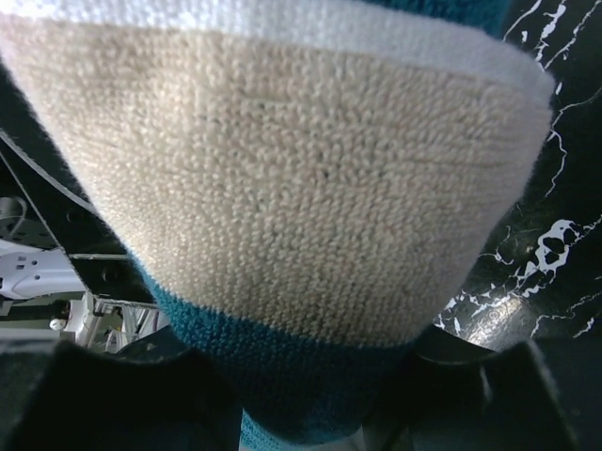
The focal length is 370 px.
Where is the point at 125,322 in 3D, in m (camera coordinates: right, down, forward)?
(-0.533, 0.278, 1.089)

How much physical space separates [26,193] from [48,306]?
4.542ft

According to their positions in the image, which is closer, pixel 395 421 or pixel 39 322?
pixel 395 421

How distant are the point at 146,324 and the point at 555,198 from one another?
3.060 feet

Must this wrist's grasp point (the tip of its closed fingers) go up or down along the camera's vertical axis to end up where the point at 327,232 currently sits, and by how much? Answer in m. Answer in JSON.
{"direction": "up", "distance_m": 0.019}

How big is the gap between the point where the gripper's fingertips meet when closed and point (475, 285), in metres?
0.238

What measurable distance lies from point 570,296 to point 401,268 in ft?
0.924

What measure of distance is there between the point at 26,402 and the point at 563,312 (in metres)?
0.328

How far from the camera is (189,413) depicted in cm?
6.7

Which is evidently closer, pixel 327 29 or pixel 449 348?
pixel 327 29

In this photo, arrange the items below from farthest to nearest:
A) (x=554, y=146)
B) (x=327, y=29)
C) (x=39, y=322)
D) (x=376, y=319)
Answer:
(x=39, y=322), (x=554, y=146), (x=376, y=319), (x=327, y=29)

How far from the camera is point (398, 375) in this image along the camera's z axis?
0.243 feet

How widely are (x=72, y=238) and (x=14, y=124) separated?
1.86 inches

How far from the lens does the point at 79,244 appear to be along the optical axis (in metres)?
0.153

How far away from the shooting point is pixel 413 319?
0.229 ft

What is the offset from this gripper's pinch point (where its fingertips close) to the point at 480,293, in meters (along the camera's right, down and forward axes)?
(0.156, 0.037, 0.173)

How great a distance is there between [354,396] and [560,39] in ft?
1.222

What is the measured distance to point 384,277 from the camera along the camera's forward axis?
0.203 feet

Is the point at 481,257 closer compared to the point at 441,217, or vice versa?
the point at 441,217

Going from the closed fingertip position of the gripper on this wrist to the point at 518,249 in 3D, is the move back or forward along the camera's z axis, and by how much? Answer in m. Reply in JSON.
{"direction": "forward", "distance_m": 0.156}

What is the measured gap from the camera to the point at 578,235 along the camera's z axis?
0.275 meters

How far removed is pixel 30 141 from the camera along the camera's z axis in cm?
13.4

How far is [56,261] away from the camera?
0.422 m

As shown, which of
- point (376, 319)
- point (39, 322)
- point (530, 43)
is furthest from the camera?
point (39, 322)

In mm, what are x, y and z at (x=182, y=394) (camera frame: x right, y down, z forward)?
(-21, 28, 62)

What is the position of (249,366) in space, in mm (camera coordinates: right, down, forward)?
(-11, 28, 74)

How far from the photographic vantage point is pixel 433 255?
61mm
